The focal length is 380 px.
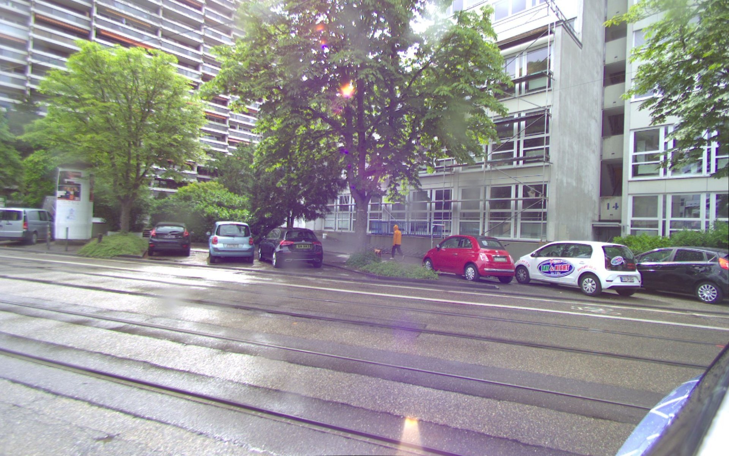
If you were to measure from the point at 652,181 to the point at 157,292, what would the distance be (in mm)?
25183

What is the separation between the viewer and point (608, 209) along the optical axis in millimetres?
23632

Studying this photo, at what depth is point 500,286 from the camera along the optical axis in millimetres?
10955

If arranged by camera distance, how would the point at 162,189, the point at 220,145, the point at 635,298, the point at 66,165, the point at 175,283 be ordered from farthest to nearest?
the point at 220,145 → the point at 162,189 → the point at 66,165 → the point at 635,298 → the point at 175,283

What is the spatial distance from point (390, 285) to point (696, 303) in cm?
752

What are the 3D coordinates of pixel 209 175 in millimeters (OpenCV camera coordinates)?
(-23307, -7203, 58318)

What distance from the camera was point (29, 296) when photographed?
22.0ft

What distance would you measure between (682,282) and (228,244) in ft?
47.5

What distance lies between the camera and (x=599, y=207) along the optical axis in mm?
23529

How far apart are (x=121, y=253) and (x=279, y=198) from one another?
7558mm

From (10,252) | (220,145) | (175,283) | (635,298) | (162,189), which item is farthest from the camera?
(220,145)

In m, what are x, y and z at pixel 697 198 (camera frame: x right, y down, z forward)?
(21.65, -1.58, 24.16)

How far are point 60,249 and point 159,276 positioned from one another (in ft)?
38.6

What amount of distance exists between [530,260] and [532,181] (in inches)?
337

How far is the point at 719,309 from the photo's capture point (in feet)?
28.3

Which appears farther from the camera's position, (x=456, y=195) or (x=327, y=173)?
(x=456, y=195)

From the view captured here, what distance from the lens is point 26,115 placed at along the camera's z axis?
39.1 metres

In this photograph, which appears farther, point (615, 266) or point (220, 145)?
point (220, 145)

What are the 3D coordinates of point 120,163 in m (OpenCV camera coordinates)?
(-11.86, -2.85, 18.72)

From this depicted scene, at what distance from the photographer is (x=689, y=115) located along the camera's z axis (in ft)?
38.8

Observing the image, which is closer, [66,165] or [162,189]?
[66,165]

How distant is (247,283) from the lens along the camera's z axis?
30.8ft

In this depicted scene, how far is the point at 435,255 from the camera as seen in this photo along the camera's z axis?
13.5 metres
